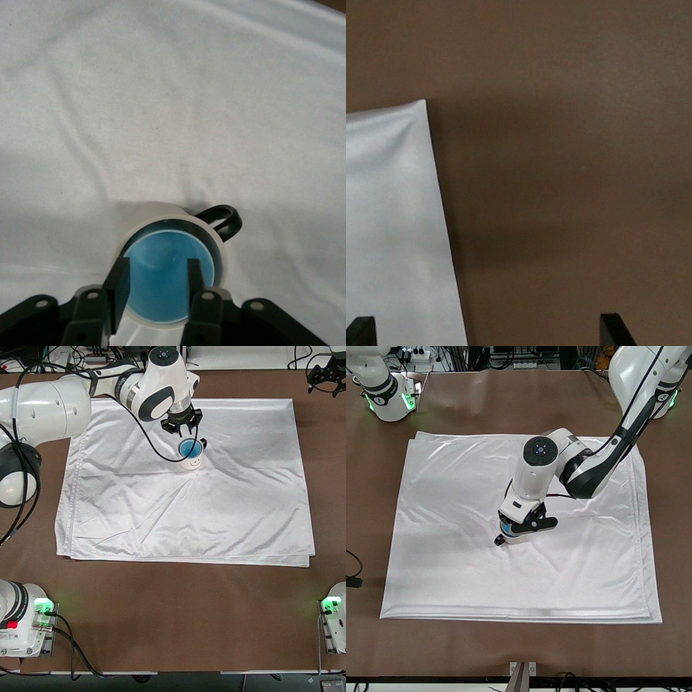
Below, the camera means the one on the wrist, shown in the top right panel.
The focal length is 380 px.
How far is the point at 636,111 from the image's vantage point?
27.2cm

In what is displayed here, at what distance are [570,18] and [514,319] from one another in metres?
0.232

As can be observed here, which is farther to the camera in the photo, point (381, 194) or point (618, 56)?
point (381, 194)

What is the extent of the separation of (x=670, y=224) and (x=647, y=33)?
0.452 feet

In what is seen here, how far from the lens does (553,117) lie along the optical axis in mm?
277

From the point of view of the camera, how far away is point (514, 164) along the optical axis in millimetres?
285

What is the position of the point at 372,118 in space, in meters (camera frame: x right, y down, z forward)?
(-0.110, -0.041, 0.286)

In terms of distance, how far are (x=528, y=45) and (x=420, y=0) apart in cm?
8.4

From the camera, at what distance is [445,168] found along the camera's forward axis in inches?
11.38

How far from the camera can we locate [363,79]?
11.17 inches

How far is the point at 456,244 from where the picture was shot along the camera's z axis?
29.8 cm

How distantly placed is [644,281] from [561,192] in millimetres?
95

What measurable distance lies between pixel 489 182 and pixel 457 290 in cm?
9.2

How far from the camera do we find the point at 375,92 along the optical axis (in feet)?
0.933

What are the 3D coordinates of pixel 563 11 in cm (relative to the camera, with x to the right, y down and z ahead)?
(3.1, -11.2, 26.6)

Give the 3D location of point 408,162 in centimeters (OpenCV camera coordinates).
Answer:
(-8.4, -0.8, 28.9)

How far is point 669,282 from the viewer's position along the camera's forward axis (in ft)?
0.949

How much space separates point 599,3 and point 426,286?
0.249 m

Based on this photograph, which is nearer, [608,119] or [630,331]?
[608,119]

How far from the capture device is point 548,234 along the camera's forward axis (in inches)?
11.44

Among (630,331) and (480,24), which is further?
(630,331)
